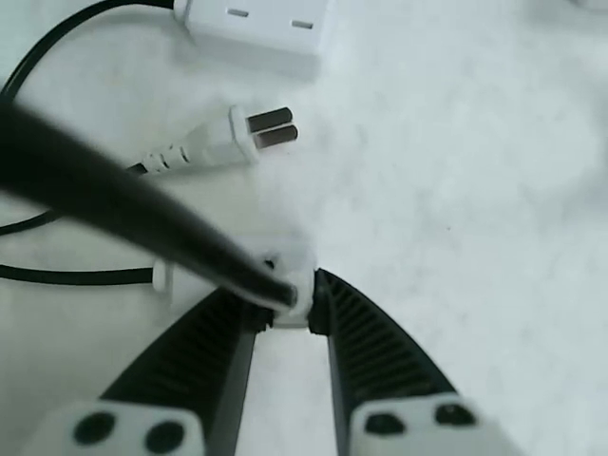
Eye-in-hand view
> Give the depth of the white outlet socket at 258,19 relative to the camera.
Somewhere near 14 cm.
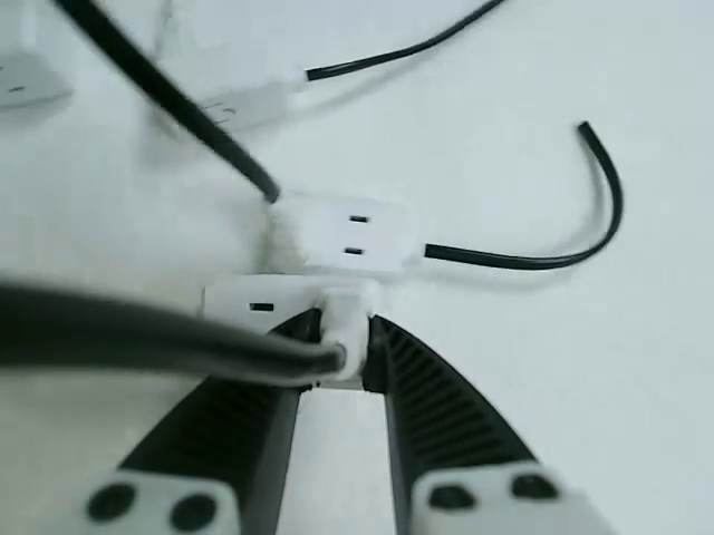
> Give the depth of the socket at 351,234 relative to the camera.
Somewhere near 18 cm.
